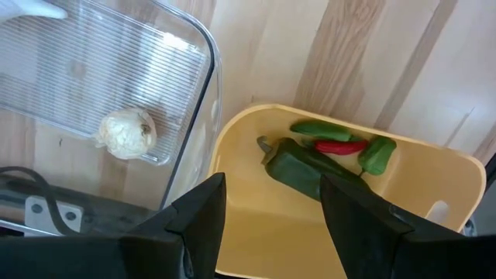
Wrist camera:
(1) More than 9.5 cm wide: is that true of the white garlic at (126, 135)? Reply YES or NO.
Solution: NO
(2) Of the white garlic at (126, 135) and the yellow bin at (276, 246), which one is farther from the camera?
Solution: The yellow bin
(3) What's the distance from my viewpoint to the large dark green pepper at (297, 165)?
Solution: About 22.1 cm
